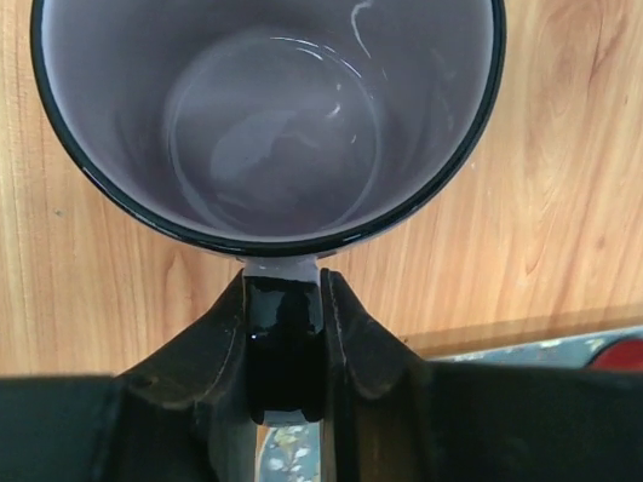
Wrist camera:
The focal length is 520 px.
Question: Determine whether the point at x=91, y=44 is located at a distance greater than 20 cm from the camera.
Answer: no

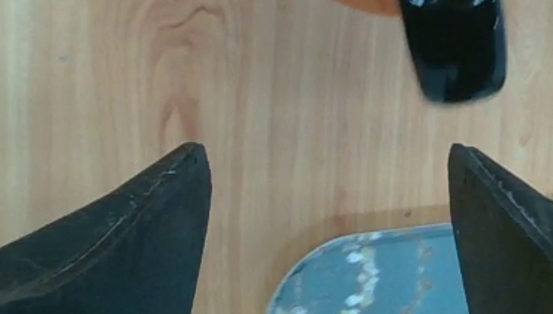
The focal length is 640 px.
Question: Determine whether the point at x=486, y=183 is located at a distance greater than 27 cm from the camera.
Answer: no

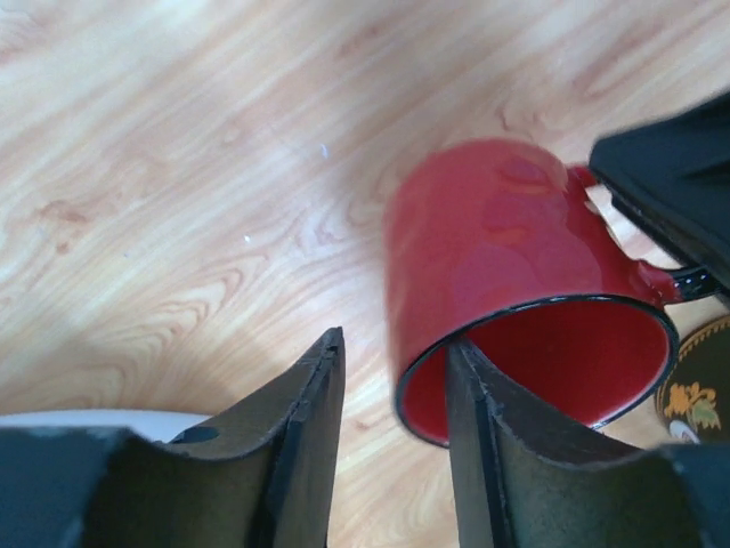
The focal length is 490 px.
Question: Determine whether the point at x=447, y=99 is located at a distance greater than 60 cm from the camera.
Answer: no

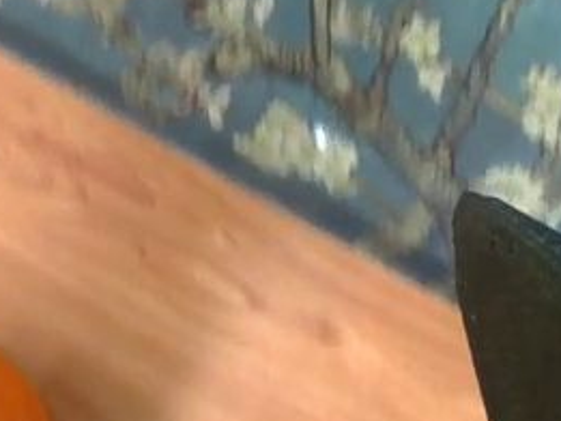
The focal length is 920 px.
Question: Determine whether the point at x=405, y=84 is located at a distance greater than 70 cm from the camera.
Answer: no

